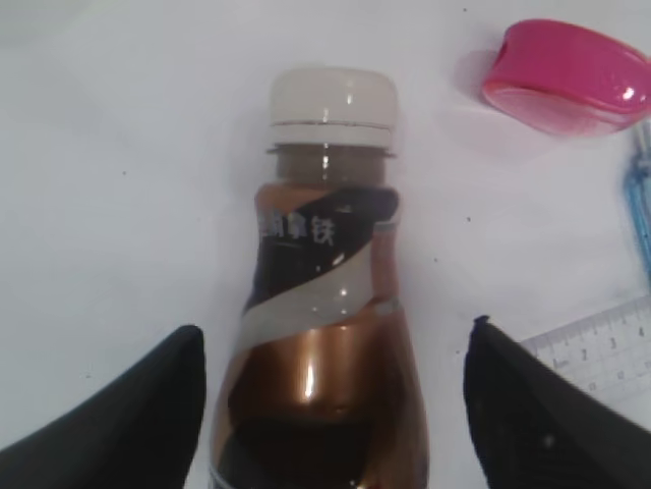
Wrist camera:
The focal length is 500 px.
What's the camera depth reading for the coffee bottle? No need to be exact. -> Roughly 11 centimeters
